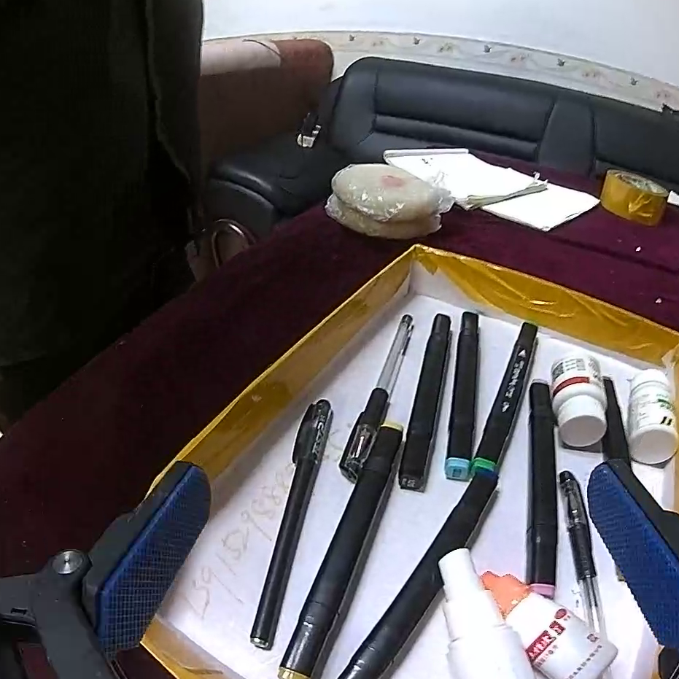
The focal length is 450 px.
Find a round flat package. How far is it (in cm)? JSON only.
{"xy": [384, 202], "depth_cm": 41.9}
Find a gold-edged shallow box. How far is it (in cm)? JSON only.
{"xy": [537, 286], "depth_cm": 32.5}
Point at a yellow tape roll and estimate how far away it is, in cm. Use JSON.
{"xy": [636, 198], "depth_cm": 57.1}
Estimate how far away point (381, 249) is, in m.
0.428
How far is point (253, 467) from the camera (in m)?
0.222
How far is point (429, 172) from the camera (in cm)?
59.9
